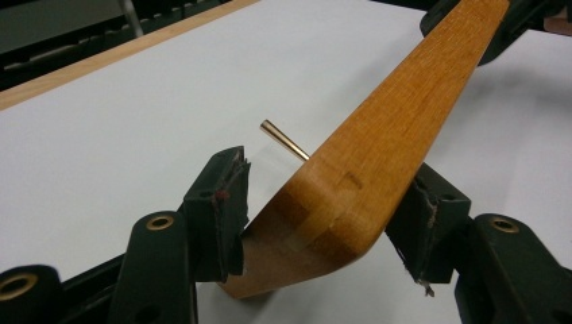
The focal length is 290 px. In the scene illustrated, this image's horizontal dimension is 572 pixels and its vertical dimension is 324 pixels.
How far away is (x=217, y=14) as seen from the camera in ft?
1.451

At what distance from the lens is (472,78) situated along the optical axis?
29.9 centimetres

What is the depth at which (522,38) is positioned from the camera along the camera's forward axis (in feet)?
1.192

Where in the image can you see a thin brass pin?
[283, 142]

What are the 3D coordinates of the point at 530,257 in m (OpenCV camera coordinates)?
(0.050, 0.019, 0.059)

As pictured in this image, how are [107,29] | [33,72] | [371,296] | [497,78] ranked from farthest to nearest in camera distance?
[107,29] > [33,72] > [497,78] > [371,296]

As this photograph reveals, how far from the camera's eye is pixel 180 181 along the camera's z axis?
209 millimetres

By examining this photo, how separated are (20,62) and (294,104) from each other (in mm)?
1527

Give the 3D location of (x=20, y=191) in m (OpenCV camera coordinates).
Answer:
(-0.188, 0.020, 0.206)

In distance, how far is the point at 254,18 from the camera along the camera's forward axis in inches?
16.83

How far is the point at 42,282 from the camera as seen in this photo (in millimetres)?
55

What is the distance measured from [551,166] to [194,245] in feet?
0.843

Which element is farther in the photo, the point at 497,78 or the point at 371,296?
the point at 497,78

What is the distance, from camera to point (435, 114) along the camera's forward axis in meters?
0.085

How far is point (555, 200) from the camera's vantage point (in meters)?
0.191

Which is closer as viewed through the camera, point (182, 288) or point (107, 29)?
point (182, 288)

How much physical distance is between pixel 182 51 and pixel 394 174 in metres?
0.348

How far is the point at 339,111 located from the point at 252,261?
0.654 ft
